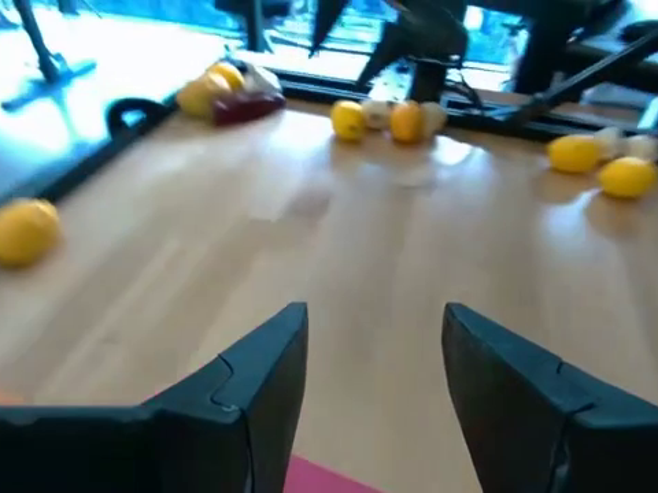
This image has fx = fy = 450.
Which side of the fingers is the yellow lemon at (21, 228) on, and how far over?
[1] right 11.9 inches
[2] left 11.9 inches
2
